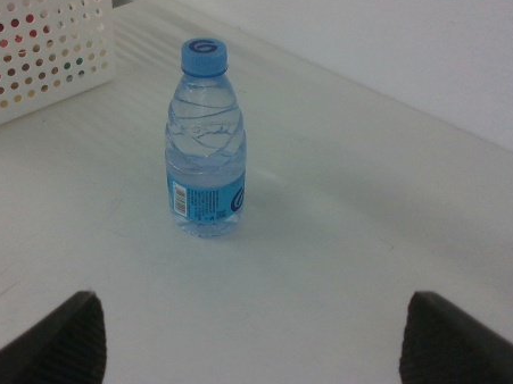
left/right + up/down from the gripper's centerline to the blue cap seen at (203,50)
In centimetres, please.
Left: 2.6 centimeters / up: 3.8 centimeters.
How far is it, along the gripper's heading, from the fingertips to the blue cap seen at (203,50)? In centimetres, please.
~25.3 centimeters.
